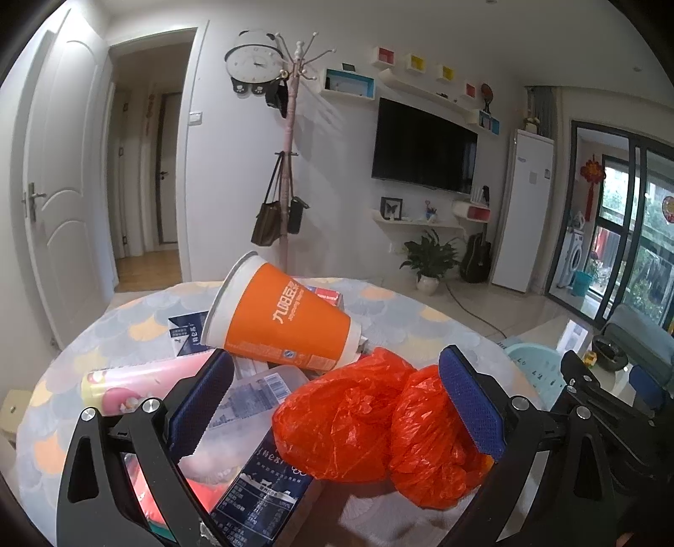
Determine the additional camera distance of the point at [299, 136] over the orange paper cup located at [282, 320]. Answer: The point at [299, 136] sits 133.7 cm further back.
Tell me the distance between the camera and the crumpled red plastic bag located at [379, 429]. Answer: Approximately 12.6 cm.
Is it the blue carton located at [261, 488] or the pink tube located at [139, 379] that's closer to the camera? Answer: The blue carton sits closer.
